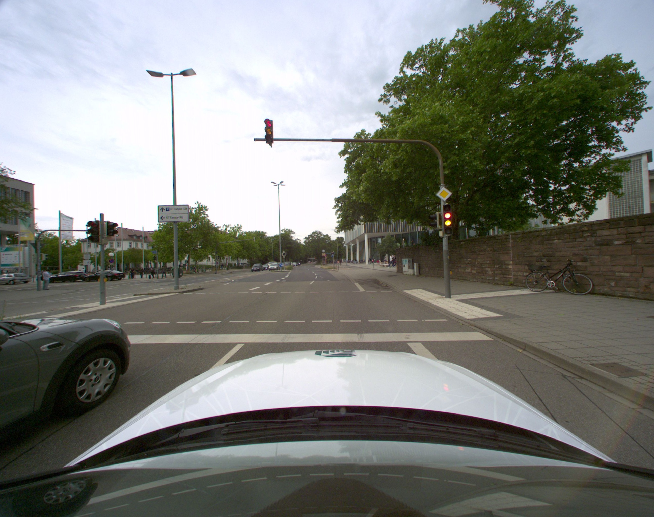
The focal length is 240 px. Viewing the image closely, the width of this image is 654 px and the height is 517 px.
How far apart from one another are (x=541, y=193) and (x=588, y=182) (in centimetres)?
215

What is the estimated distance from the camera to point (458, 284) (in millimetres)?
12053

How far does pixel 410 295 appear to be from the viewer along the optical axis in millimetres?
10253

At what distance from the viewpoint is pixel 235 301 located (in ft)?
30.5

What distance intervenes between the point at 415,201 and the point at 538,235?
5.23 metres

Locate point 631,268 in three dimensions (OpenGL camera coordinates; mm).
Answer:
(8226, -304, -6705)

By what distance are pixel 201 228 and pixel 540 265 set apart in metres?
44.3

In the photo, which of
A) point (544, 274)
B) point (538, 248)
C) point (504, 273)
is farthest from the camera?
point (504, 273)

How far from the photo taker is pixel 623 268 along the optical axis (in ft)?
22.5

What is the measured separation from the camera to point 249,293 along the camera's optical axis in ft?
38.8

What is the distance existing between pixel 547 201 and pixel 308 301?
52.2ft

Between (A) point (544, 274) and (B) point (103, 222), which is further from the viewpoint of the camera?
(B) point (103, 222)

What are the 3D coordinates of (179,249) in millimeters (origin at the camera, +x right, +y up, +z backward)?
(-24982, 1282, -40086)

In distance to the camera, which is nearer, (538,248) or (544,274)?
(544,274)

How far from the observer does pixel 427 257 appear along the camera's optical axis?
17885mm

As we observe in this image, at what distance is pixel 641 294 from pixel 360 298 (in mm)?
7819

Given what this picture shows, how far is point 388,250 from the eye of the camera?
47145mm

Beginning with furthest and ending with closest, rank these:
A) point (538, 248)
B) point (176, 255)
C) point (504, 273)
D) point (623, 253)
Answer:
point (176, 255)
point (504, 273)
point (538, 248)
point (623, 253)

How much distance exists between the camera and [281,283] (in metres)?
16.8

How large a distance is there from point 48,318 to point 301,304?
6225 millimetres

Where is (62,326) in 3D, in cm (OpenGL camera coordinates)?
(-263, -66, -239)

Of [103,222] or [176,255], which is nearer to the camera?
[103,222]

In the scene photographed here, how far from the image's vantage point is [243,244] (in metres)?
68.7
